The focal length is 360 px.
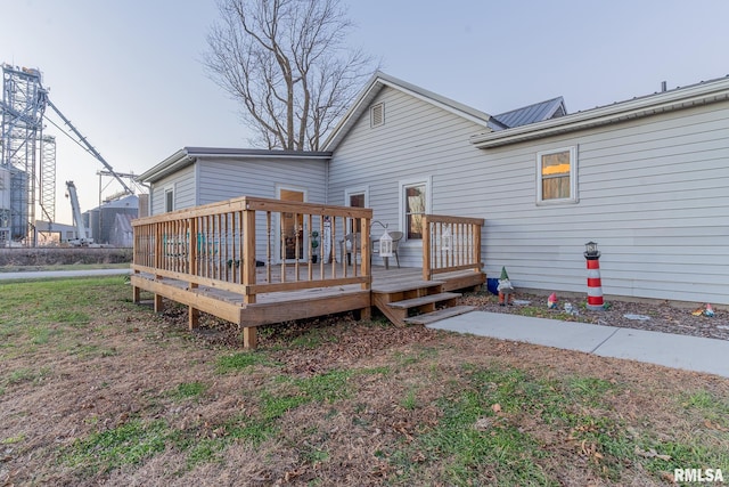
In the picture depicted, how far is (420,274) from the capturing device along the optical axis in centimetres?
635

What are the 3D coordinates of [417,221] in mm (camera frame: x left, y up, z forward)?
(-1214, 496, 8188)

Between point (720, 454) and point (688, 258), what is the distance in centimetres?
443

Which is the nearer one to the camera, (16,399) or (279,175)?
(16,399)

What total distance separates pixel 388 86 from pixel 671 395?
797 centimetres

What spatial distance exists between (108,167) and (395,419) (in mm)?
34829

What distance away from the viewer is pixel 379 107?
349 inches

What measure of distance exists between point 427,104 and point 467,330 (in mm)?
5652

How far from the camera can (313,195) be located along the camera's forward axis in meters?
9.68

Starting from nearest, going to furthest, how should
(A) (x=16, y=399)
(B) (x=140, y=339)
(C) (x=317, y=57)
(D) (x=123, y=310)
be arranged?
(A) (x=16, y=399)
(B) (x=140, y=339)
(D) (x=123, y=310)
(C) (x=317, y=57)

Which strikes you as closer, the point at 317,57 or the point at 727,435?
the point at 727,435

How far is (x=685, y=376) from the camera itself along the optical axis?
2.48 m

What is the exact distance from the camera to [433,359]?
2957 mm

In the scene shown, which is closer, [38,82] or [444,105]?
[444,105]

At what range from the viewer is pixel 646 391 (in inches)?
88.7

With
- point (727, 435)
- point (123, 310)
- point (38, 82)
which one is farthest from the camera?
point (38, 82)

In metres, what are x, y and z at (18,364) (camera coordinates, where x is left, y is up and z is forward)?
(2.95, -1.03, 3.05)

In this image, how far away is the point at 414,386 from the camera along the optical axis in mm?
2449

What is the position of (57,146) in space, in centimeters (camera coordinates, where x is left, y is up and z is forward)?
(2262, 713, 2631)

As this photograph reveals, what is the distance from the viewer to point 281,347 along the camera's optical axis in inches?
137

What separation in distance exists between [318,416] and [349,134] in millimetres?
8453

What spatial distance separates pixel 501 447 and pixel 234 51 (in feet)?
54.8

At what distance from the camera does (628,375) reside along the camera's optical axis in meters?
2.52
